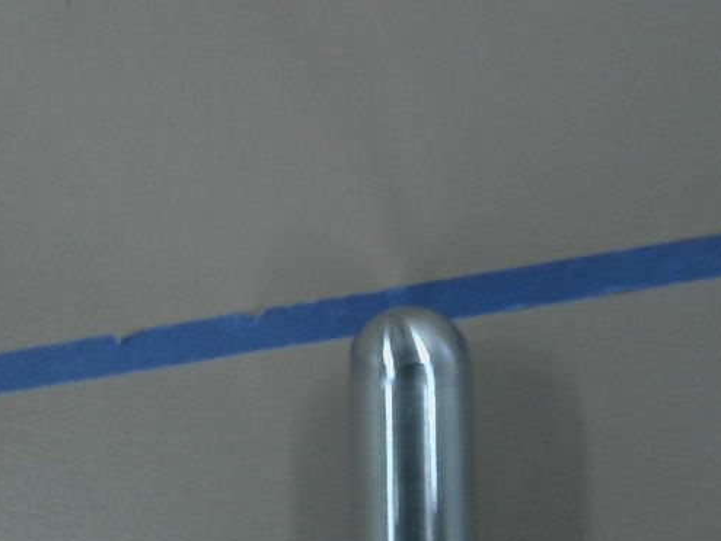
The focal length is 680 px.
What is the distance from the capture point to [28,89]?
16.1cm

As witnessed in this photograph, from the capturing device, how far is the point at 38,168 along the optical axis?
16.2cm

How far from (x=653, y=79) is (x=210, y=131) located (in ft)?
0.338

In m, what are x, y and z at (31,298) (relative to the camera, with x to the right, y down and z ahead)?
(-0.080, 0.007, 0.164)

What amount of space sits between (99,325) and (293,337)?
0.047 metres

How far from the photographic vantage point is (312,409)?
163mm

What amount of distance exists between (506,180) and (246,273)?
0.065 m

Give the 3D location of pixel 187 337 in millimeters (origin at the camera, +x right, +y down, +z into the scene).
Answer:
(-42, 16, 163)

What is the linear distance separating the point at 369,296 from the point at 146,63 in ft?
0.248

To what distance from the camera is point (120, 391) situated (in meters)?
0.165

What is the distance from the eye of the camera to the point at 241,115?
15.9 centimetres

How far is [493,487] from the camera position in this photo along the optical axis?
164mm

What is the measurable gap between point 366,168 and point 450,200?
0.069 ft

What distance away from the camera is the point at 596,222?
15.8 centimetres

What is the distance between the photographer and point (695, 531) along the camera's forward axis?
0.162 m

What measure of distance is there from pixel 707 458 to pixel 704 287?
4.1cm

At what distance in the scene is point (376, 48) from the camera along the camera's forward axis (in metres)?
0.157

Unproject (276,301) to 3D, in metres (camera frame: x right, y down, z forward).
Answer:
(-0.020, 0.007, 0.162)
